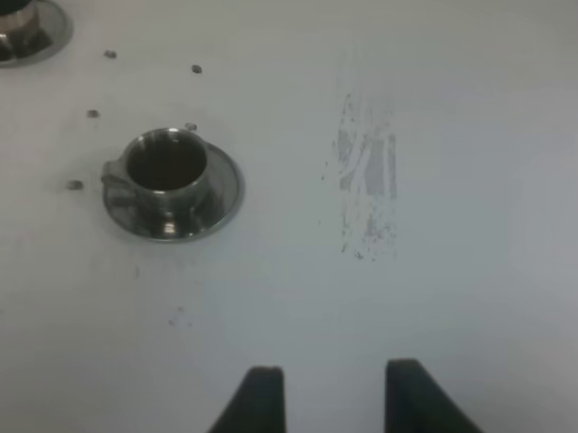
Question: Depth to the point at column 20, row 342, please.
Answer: Depth: 386 millimeters.

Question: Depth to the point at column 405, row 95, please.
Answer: Depth: 540 millimeters.

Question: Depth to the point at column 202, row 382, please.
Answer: Depth: 375 millimeters.

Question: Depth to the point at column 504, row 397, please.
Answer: Depth: 378 millimeters.

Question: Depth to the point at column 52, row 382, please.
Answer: Depth: 371 millimeters.

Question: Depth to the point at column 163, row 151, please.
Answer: Depth: 441 millimeters.

